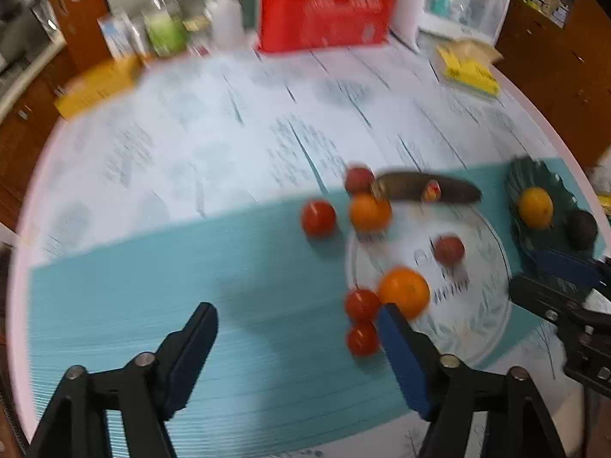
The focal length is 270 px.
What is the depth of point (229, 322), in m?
0.213
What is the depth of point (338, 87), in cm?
35.8
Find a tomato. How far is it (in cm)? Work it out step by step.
Location: (318, 216)
Edge pixels: (318, 199), (318, 236)
Size in pixels = 236 - 199 = 37 px
True size ~ 3.3 cm
Distance = focal length * true size / size in pixels = 270 * 3.3 / 37 = 24.1 cm
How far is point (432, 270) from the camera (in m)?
0.235
